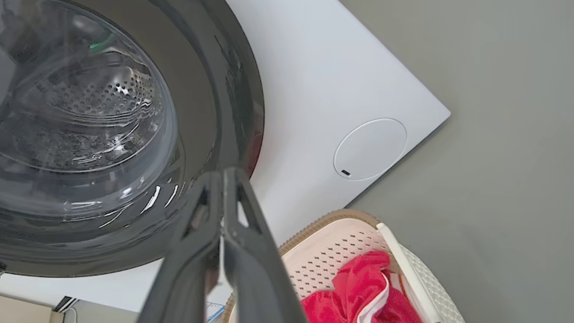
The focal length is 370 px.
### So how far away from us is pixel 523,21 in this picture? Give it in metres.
0.654 metres.

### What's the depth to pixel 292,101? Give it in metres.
0.519 metres.

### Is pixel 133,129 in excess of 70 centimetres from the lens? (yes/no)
No.

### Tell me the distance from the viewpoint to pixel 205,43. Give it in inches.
15.0 inches.

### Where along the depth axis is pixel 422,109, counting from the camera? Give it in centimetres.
62.1 centimetres.

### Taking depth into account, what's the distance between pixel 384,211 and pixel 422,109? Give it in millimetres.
184 millimetres.

